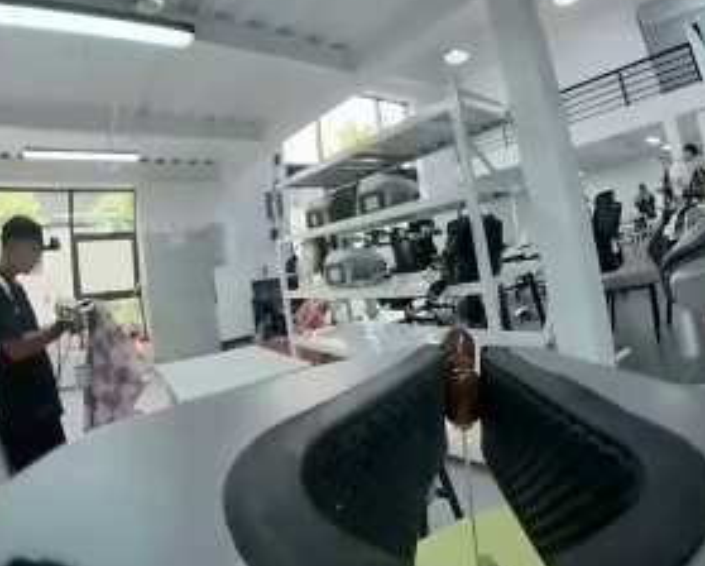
Tell me the distance between the camera and point (319, 226). I need it in feet. Roughly is fine. Leave out the unit.
9
How far into the scene is point (539, 77), counting from the camera, in feet? Roughly is fine. Leave out the unit.
5
In this picture, how far from the camera is point (127, 112), in feet? Roughly is fine. Leave out the unit.
11
Tell which is farther away: point (395, 185) or point (547, 173).
point (395, 185)
Which is farther from the spot the photo was taken from, point (536, 29) or point (226, 324)?
point (226, 324)
